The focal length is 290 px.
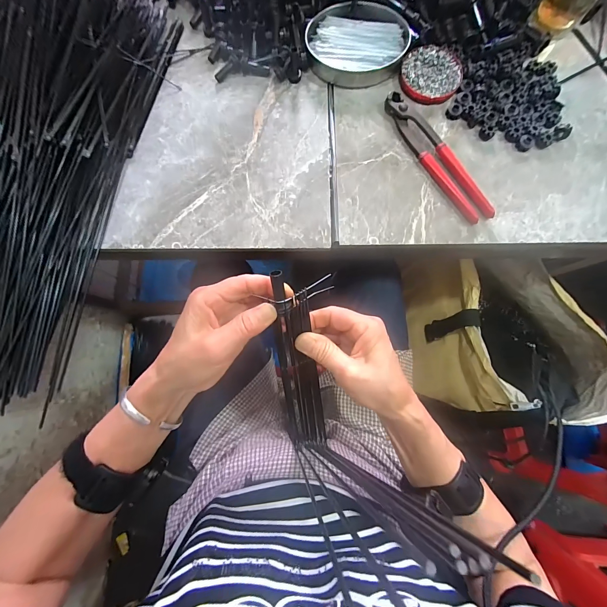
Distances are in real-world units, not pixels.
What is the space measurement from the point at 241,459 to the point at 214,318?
0.256 m

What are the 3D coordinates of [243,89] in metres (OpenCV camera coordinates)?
(-0.082, -0.291, 0.394)

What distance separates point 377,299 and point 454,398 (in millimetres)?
314

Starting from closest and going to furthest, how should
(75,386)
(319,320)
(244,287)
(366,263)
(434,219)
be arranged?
(244,287)
(319,320)
(434,219)
(366,263)
(75,386)

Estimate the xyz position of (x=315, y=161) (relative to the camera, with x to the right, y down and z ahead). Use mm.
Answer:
(16, -186, 377)

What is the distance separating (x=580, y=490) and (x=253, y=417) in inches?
33.85

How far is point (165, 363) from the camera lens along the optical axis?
23.7 centimetres

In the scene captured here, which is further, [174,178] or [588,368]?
[588,368]

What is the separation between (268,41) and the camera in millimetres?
391

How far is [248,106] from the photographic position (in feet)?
1.280

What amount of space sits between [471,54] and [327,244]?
328mm

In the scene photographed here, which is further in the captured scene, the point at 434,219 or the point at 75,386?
the point at 75,386

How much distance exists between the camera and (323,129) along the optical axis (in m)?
0.385

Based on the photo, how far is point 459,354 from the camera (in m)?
0.583

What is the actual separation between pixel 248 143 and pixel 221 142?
35 mm

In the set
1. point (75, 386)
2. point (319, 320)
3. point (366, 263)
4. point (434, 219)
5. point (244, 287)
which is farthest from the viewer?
point (75, 386)

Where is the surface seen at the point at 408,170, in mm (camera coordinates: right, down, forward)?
(135, -172, 375)

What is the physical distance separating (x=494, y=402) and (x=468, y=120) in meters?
0.435

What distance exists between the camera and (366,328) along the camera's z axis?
26.0cm

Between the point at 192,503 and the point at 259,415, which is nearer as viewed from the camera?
the point at 192,503

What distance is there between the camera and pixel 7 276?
319mm

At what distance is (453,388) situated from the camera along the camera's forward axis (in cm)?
60.3

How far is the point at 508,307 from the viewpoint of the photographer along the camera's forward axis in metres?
0.590
